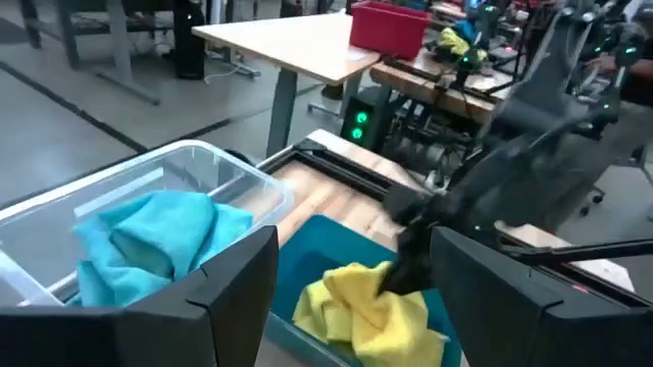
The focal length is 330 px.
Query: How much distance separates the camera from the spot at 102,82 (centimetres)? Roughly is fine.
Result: About 277cm from the camera.
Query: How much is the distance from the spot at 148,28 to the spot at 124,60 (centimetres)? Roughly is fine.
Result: roughly 80cm
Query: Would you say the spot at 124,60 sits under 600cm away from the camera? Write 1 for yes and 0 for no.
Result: 1
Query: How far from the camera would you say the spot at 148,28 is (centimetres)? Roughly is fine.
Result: Looks like 337cm.
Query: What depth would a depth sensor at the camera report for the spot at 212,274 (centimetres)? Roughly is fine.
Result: That's 7cm.
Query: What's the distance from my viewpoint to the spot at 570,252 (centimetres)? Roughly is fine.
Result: It's roughly 57cm from the lens.
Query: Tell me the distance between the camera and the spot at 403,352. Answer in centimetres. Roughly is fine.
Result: It's roughly 36cm from the lens.
